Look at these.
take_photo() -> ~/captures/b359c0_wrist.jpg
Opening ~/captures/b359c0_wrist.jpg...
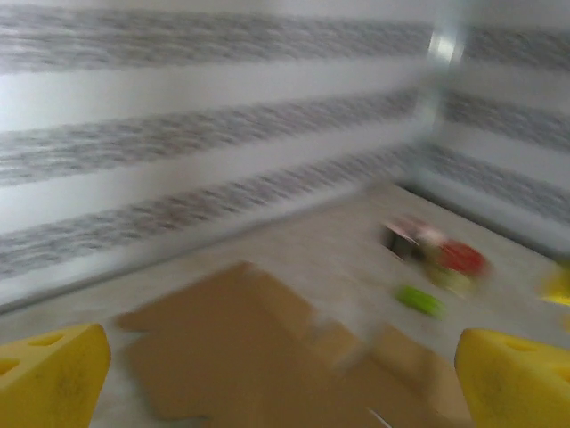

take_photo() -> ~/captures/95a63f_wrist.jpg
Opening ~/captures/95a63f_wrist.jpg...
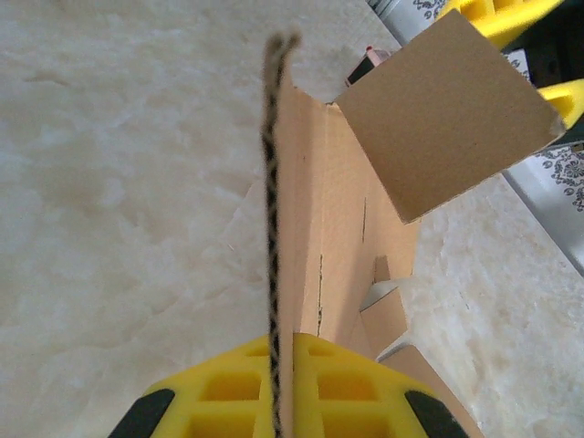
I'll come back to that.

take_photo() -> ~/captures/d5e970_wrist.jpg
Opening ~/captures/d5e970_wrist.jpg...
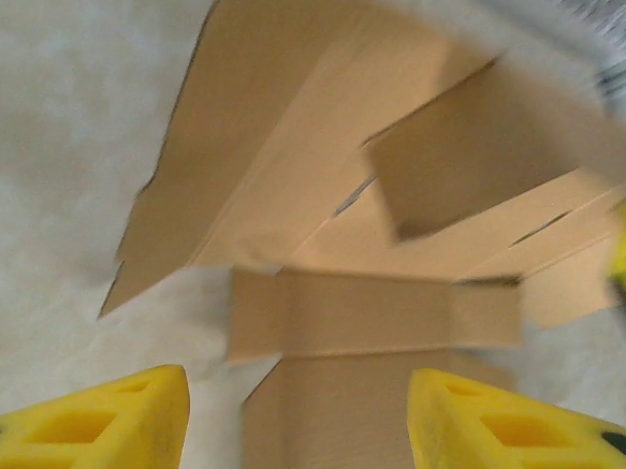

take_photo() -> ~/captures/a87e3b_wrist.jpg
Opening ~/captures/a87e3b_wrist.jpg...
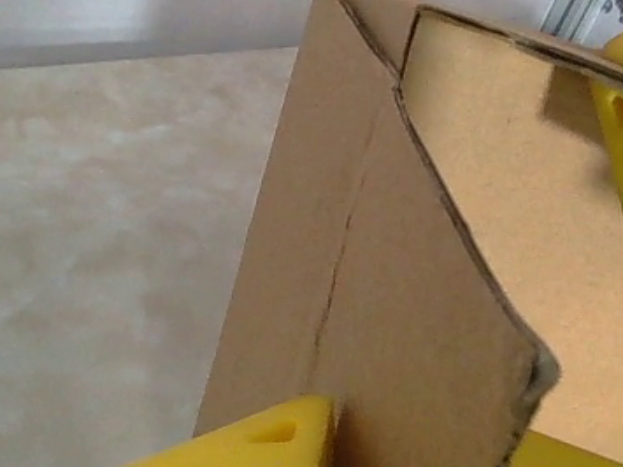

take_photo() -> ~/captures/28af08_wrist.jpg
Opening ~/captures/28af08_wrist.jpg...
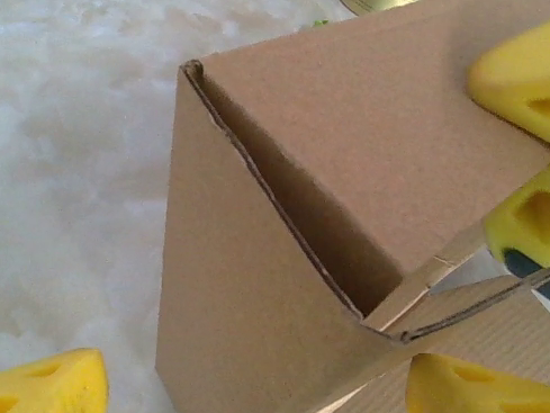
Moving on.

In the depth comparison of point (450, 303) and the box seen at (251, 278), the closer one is the box seen at (251, 278).
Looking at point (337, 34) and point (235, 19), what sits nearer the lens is point (337, 34).
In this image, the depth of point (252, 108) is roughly 7cm.
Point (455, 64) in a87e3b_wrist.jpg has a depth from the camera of 13cm.
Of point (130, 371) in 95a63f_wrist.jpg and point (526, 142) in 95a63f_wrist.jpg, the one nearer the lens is point (526, 142) in 95a63f_wrist.jpg.
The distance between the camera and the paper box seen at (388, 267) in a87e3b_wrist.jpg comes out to 8cm.
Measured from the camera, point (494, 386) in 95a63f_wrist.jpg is 36cm away.
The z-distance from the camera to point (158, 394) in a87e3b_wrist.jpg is 26cm.
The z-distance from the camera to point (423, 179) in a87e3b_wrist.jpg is 8cm.
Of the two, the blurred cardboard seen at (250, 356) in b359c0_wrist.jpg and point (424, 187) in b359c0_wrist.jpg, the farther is point (424, 187) in b359c0_wrist.jpg.
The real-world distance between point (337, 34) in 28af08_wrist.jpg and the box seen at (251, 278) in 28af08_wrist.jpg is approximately 5cm.
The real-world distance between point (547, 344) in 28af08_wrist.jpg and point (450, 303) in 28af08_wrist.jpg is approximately 7cm.
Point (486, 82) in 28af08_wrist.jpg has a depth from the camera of 9cm.
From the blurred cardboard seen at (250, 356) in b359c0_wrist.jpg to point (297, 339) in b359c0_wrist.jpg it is 7cm.
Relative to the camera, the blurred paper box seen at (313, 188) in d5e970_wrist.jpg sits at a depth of 18cm.
